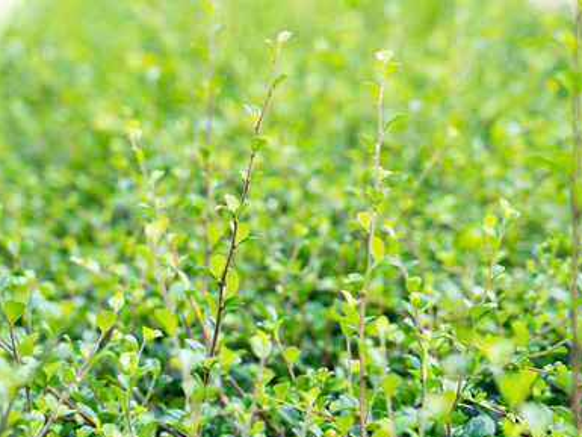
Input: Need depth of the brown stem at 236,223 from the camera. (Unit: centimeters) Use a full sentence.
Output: The brown stem at 236,223 appears at a camera distance of 47.5 centimeters.
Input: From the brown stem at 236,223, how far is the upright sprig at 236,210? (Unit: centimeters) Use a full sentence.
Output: Taking depth into account, the brown stem at 236,223 and the upright sprig at 236,210 are 1.7 centimeters apart.
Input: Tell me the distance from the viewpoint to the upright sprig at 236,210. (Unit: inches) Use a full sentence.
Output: The depth of the upright sprig at 236,210 is 18.1 inches.
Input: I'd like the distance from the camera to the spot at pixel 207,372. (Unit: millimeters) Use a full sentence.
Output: From the lens, the spot at pixel 207,372 is about 480 millimeters away.
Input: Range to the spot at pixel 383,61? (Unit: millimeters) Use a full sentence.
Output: Along the camera's viewing axis, the spot at pixel 383,61 is 512 millimeters out.
